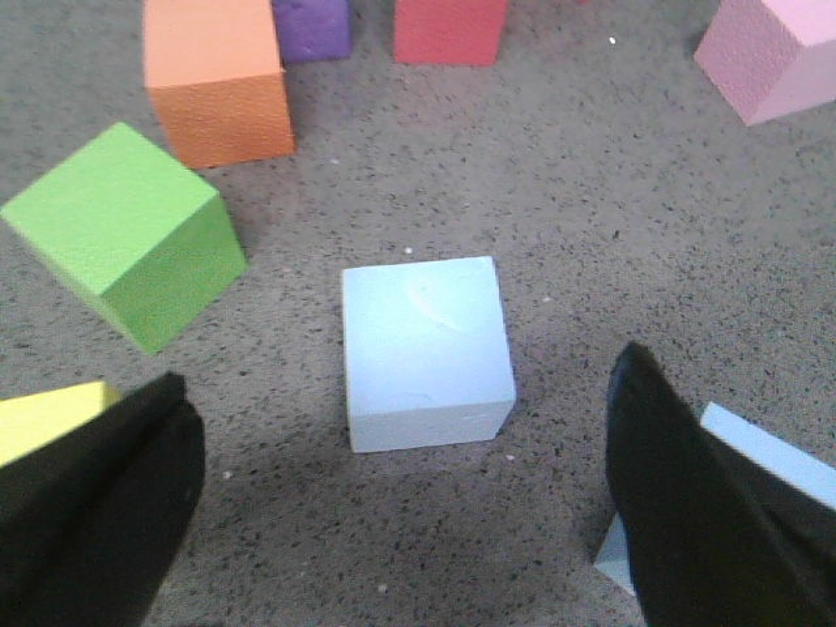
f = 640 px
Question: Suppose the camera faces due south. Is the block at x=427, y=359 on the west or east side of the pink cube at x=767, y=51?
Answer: east

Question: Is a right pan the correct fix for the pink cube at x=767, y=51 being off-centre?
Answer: yes

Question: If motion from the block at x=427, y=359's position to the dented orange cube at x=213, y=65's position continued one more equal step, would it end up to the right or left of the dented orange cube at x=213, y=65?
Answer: left

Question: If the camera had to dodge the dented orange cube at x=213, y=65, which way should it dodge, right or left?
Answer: right

